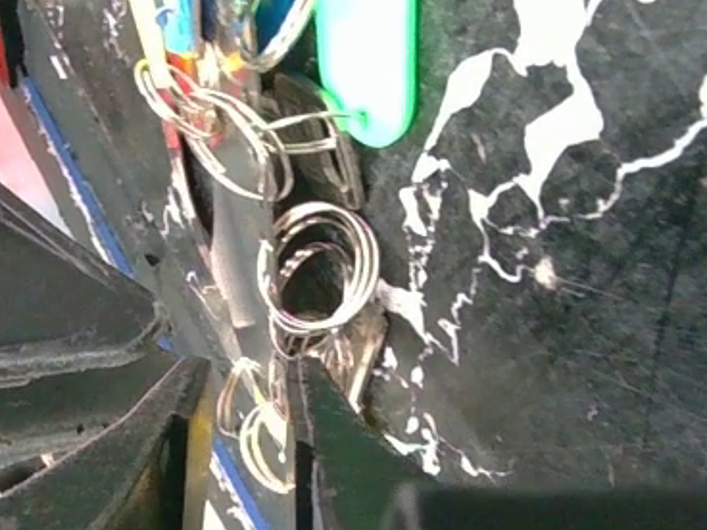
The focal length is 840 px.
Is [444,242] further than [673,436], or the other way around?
[444,242]

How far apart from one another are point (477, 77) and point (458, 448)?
7.1cm

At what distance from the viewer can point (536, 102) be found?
10.2cm

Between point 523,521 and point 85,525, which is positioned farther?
point 85,525

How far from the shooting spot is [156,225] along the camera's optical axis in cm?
26.3

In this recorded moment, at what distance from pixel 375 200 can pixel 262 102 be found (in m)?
0.03

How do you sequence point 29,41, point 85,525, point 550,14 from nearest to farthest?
point 85,525 → point 550,14 → point 29,41

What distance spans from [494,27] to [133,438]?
0.07 m

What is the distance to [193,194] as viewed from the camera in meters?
0.21

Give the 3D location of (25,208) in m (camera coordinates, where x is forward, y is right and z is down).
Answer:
(0.167, -0.067, -0.012)

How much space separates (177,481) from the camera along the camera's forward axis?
0.12 m

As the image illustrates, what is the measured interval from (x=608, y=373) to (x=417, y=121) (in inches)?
1.74

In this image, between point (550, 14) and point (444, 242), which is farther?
point (444, 242)

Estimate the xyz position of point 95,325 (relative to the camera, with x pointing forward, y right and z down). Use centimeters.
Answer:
(15.5, -4.9, 1.2)

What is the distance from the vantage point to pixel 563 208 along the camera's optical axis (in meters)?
0.10

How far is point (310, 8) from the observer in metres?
0.13

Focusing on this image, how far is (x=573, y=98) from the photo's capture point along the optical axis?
0.317 feet

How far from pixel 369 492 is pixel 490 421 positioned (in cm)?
5.9

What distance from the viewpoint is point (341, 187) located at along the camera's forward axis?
0.15 m

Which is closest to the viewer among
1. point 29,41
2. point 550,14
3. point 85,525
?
point 85,525

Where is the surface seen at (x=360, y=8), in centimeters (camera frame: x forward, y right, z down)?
(12.0, 0.1, -3.7)

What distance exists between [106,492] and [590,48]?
0.07 m

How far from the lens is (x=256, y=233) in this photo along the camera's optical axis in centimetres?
17.7
